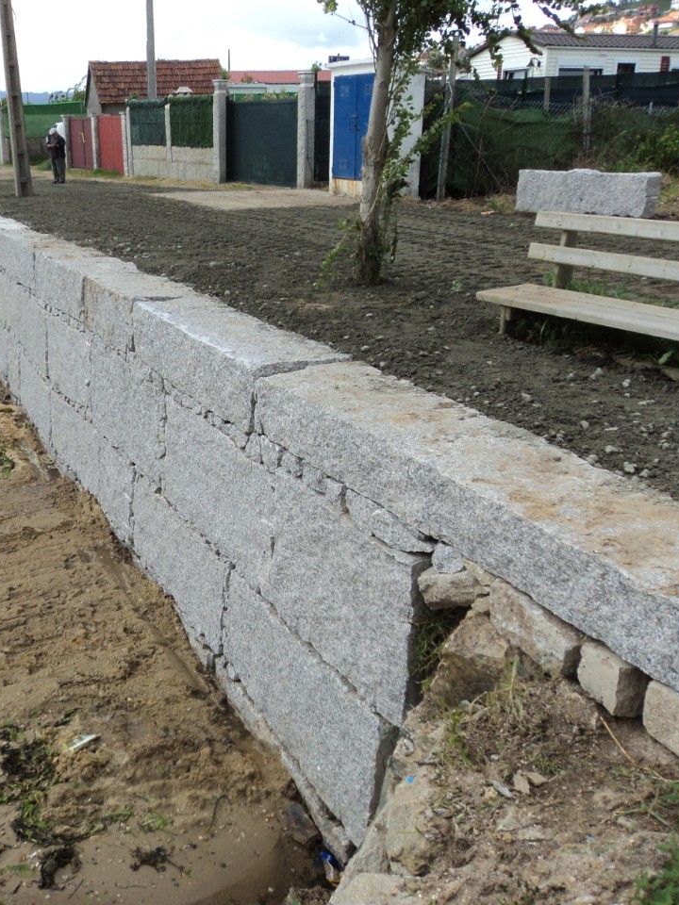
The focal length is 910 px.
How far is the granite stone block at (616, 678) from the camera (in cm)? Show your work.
Endpoints: (579, 659), (643, 704)
Physical size ≈ 17.7 cm
Size in the image = sqrt((643 - 579)^2 + (704 - 659)^2) = 78 px
Depth = focal length * physical size / size in the image = 910 * 17.7 / 78 = 206.5 cm
